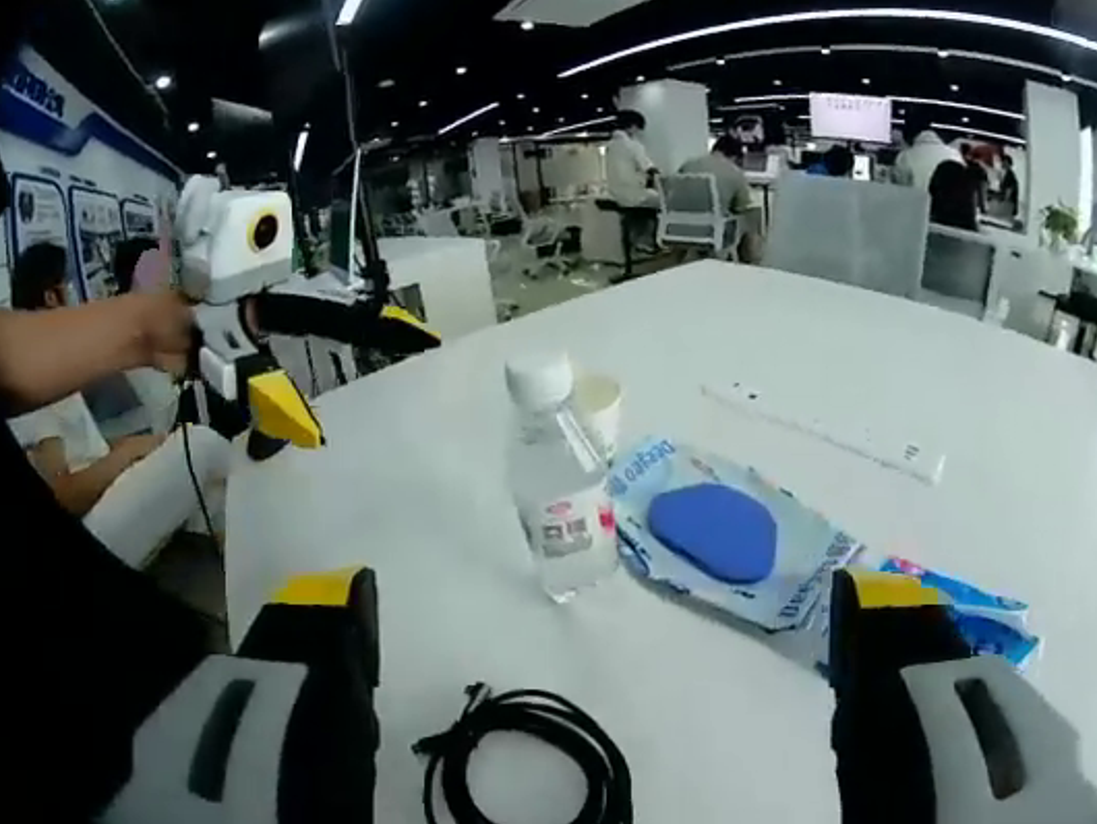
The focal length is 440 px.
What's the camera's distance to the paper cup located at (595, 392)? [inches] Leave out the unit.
15.5
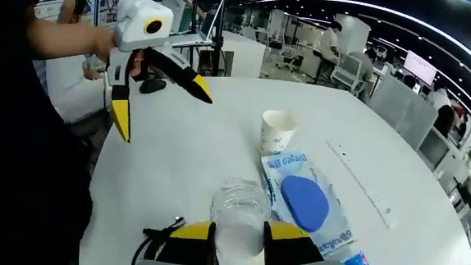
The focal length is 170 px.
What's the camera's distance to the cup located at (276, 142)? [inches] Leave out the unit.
13.0
